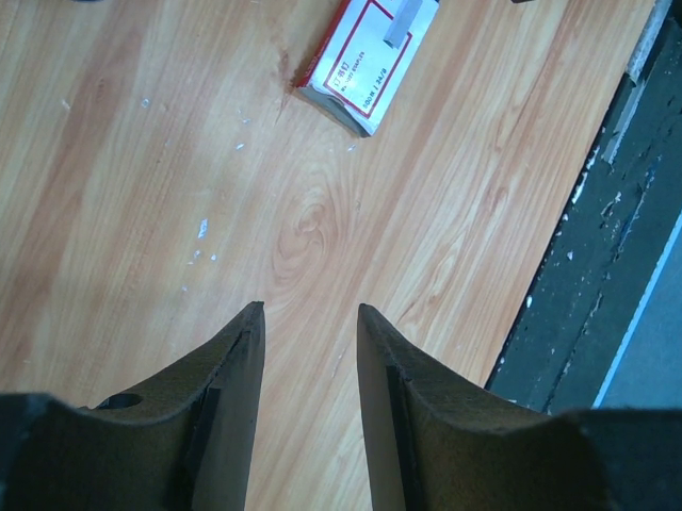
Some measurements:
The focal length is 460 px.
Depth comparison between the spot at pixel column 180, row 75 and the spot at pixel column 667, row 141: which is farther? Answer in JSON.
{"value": "spot at pixel column 667, row 141"}
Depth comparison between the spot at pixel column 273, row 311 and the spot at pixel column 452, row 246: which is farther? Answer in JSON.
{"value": "spot at pixel column 452, row 246"}
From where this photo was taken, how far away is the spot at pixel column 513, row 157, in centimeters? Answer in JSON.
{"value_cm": 27.2}
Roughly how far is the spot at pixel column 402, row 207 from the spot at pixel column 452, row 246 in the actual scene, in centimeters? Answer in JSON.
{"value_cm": 4.4}
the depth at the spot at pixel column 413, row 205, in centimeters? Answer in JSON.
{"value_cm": 24.5}
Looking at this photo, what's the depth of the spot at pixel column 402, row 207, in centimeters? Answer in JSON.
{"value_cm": 24.1}
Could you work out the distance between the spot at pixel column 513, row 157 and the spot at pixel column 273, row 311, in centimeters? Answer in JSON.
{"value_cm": 16.5}
